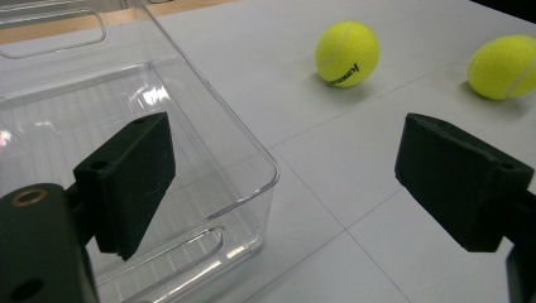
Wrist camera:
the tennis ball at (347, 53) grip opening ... 2.5 inches
